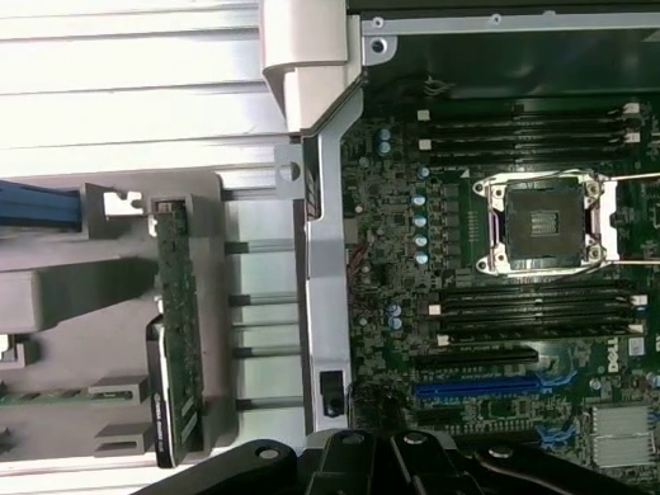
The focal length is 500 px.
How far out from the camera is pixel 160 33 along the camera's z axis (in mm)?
374

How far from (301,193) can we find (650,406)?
31.1cm

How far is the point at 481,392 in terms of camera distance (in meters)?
0.357

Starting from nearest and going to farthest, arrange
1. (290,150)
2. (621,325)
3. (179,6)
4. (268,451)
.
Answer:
(268,451), (290,150), (621,325), (179,6)

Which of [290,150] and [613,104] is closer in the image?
[290,150]

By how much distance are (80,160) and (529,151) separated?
33.0 centimetres

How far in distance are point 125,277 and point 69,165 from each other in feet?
0.327

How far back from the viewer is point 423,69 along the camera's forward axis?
0.876 ft

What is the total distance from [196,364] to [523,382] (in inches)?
9.15

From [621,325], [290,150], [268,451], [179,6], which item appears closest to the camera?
[268,451]

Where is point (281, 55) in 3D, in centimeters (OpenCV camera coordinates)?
(-2.0, -8.0, 21.0)

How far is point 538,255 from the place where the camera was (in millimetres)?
354

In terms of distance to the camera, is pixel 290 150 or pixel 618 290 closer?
pixel 290 150

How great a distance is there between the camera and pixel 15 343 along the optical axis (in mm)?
367

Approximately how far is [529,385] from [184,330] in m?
0.244

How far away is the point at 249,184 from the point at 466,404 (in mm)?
228

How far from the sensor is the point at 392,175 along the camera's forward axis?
35.7cm

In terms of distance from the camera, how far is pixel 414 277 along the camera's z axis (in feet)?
1.175

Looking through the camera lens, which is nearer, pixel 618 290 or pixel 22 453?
pixel 618 290

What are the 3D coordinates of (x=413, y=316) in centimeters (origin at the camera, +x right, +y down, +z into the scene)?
(6.0, 5.0, 35.9)

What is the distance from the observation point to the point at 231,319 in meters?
0.381

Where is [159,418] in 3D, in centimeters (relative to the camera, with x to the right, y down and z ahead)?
(-10.2, 10.3, 30.3)

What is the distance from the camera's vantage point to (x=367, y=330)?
361 millimetres
